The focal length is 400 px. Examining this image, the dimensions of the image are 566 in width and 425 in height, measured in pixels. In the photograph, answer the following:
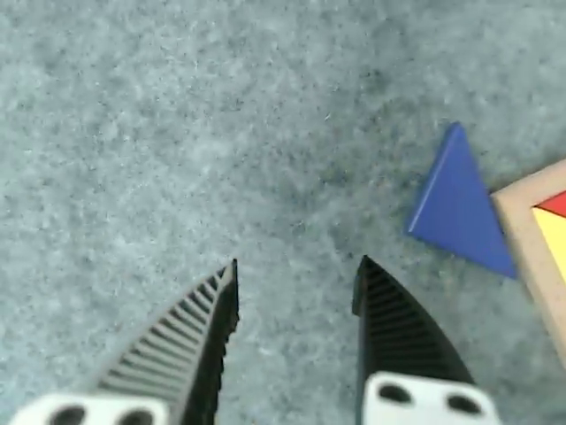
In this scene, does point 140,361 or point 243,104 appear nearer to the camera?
point 140,361

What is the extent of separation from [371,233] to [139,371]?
0.099m

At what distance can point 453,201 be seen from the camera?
0.150 m

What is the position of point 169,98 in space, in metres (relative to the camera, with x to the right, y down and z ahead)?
(-0.038, -0.040, 0.145)

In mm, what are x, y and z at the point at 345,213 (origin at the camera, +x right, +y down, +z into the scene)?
(27, 2, 153)

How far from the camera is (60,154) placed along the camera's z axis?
149mm

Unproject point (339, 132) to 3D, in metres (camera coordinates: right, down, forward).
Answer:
(0.024, -0.028, 0.147)

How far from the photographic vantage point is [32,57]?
5.62 inches

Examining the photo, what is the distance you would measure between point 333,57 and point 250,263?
8.2cm

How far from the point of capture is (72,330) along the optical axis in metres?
0.163

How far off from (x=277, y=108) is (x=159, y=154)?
1.83 inches

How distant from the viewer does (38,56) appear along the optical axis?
0.143m

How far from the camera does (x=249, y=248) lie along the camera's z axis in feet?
0.509

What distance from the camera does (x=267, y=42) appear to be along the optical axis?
0.141 metres

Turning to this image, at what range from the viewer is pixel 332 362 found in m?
0.163

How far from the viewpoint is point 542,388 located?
16.4cm

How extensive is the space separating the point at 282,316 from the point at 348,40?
105 mm

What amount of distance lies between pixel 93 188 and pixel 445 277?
0.139 m

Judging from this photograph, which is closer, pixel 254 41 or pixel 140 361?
pixel 140 361

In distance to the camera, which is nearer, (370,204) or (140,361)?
(140,361)
